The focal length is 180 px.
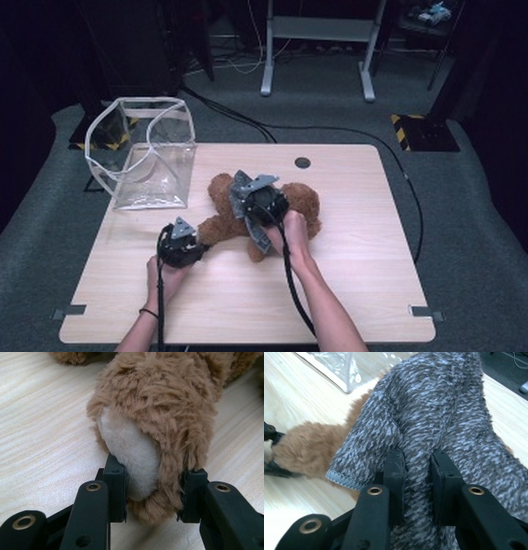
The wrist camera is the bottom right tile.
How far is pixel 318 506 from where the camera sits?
0.201 metres

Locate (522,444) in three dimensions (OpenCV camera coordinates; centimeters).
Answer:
(20.2, -1.0, 28.0)

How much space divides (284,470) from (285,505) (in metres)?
0.041

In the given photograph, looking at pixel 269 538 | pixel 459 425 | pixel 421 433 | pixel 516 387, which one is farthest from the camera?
pixel 516 387

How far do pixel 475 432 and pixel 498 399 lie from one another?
0.255m

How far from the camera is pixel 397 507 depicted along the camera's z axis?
0.256ft

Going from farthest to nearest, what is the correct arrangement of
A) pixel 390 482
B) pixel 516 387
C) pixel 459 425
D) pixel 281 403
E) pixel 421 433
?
pixel 516 387
pixel 281 403
pixel 459 425
pixel 421 433
pixel 390 482

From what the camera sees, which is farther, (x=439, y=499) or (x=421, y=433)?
(x=421, y=433)

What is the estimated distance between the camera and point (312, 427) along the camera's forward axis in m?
0.182

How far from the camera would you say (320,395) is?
27.9 cm

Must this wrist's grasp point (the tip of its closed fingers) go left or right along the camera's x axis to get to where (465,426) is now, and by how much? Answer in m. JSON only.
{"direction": "right", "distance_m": 0.038}

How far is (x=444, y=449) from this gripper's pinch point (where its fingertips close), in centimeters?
2.2

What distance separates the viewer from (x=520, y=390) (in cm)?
136.0

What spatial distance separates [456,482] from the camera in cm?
7.5

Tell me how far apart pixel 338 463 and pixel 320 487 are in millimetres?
128

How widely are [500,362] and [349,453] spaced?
1.858 meters

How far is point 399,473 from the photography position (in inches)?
3.05

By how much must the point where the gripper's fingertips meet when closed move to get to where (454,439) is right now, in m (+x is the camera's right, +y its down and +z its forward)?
(0.028, -0.014, 0.009)

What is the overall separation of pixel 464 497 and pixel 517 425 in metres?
0.302

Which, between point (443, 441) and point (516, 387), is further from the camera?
point (516, 387)

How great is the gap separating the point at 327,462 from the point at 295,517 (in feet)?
0.244

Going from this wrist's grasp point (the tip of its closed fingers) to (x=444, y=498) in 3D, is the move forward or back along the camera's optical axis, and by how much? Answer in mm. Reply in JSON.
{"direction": "back", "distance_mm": 35}

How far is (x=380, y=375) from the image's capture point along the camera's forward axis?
1.041ft

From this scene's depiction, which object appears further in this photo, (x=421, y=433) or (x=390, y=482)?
(x=421, y=433)

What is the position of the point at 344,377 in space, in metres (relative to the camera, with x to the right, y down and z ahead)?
(-0.087, -0.125, 0.303)

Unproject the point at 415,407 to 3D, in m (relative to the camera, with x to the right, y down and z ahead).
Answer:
(0.012, -0.026, 0.109)

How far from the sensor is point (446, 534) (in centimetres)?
9.0
